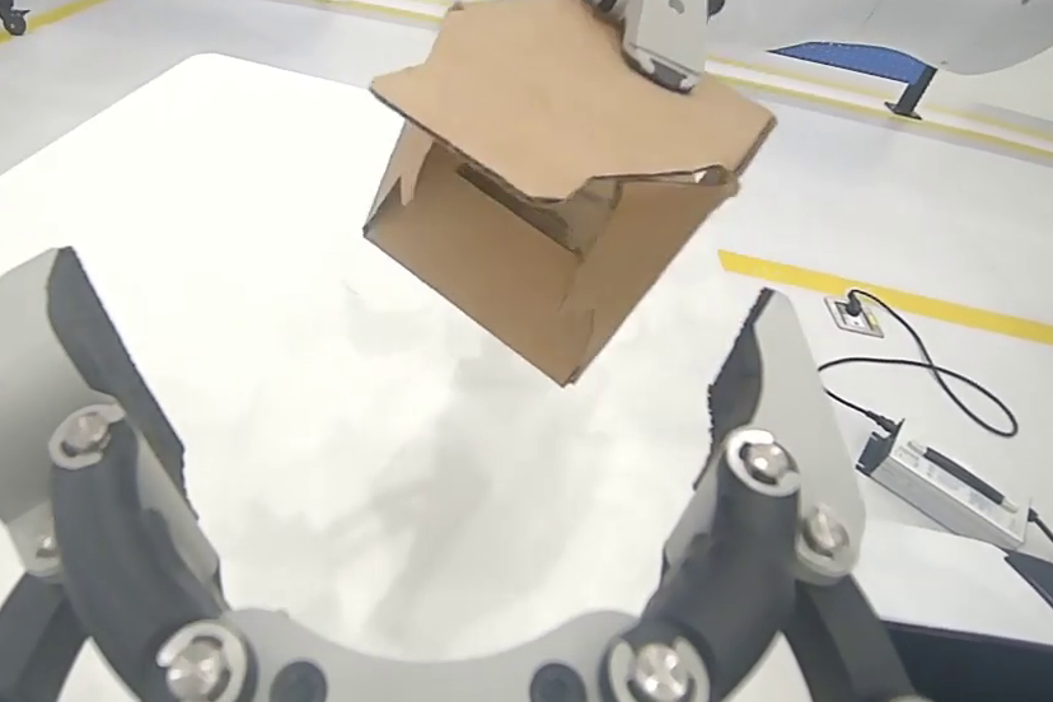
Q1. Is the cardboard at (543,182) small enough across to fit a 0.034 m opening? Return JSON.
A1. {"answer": false}

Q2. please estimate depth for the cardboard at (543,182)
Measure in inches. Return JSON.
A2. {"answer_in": 4.7}

